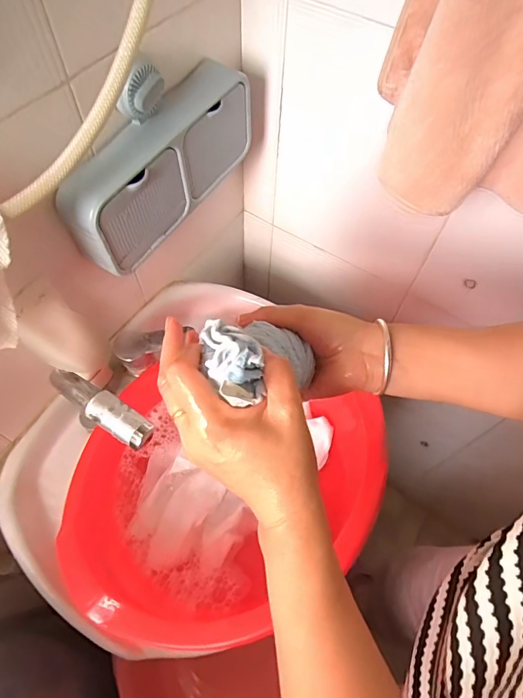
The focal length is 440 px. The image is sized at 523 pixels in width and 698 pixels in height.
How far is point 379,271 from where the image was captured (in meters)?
0.69

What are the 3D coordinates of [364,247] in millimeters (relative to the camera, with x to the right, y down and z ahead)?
(159, -158, 678)

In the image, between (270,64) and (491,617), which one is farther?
(270,64)

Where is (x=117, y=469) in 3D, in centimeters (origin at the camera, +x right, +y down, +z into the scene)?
(-18.3, 15.3, 55.5)

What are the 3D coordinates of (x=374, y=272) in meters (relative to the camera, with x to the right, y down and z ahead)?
(0.182, -0.124, 0.702)

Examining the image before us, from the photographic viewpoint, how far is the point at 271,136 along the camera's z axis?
0.61 m

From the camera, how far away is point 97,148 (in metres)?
0.43

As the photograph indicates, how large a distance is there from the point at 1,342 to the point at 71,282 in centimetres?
13.3

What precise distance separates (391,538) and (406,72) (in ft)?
4.05

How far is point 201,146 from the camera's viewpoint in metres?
0.49

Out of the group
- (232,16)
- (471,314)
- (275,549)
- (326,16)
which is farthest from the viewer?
(471,314)

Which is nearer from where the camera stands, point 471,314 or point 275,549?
point 275,549

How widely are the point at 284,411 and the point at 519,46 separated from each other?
1.033 feet

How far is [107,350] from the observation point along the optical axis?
0.57 meters

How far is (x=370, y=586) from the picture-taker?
112.8 centimetres

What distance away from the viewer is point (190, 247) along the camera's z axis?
0.76 metres

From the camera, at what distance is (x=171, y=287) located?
2.119 ft

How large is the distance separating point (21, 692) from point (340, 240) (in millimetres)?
721

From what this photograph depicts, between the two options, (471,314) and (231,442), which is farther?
(471,314)

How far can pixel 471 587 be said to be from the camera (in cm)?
23.8

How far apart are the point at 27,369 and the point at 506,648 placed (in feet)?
1.76

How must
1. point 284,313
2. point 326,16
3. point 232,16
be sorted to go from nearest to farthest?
point 284,313 → point 326,16 → point 232,16

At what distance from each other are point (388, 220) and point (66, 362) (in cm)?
46.7
